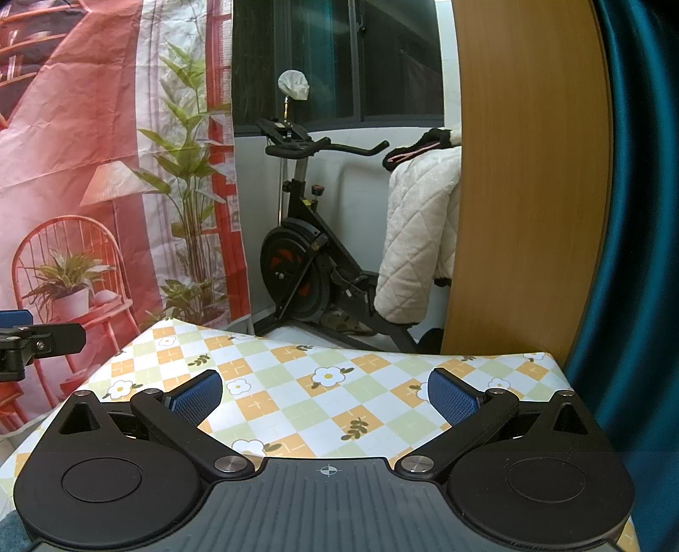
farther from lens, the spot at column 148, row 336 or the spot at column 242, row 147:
the spot at column 242, row 147
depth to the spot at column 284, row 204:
1.70 m
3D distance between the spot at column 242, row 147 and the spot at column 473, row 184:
1.28 m
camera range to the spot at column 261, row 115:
1.60 m
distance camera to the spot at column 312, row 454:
0.39 m
